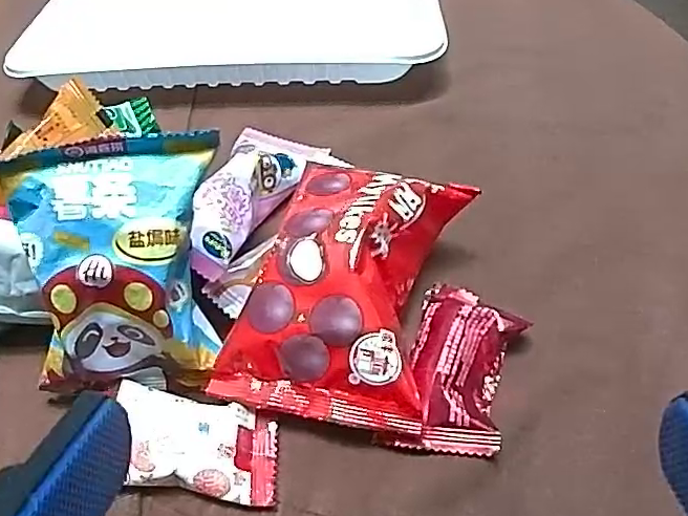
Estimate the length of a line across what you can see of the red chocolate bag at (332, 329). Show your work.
Physical size ≈ 10.0 cm
Endpoints: (312, 418), (370, 172)
Size in pixels = √((370 - 312)² + (418 - 172)²) = 253 px
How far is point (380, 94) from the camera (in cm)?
38.7
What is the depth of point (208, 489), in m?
0.200
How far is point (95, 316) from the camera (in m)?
0.210
